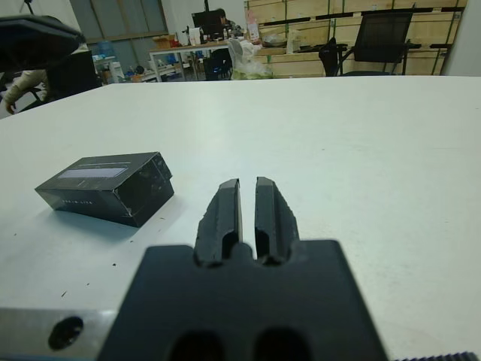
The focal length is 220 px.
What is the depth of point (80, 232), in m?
0.183
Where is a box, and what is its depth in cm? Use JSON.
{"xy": [124, 188], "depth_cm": 16.6}
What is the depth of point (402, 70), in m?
1.983
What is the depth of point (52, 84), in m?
1.677
